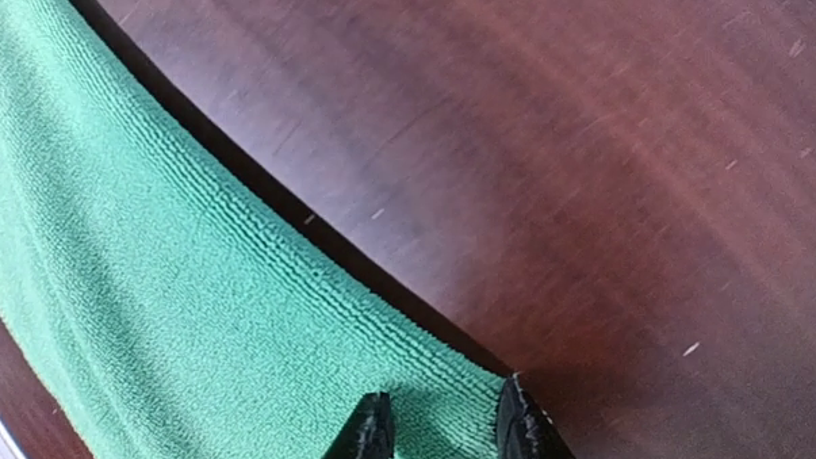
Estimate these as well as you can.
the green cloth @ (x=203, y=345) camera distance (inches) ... 4
